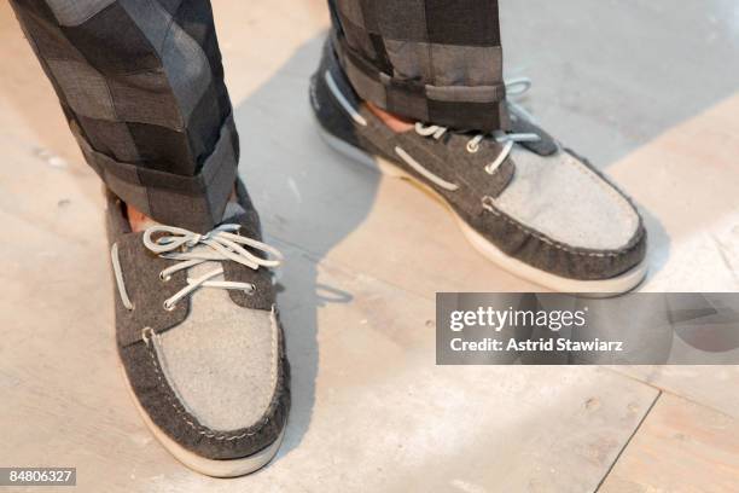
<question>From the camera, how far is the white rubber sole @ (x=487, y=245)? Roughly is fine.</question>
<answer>About 112cm</answer>
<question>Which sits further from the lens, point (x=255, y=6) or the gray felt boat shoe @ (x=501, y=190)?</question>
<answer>Point (x=255, y=6)</answer>
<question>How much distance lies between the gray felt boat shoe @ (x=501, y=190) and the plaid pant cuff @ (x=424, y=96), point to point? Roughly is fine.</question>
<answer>About 9cm</answer>
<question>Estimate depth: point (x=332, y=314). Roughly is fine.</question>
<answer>About 109cm</answer>
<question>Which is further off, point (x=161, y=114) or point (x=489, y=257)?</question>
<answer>Point (x=489, y=257)</answer>
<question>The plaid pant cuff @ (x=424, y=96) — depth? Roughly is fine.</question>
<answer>About 110cm</answer>
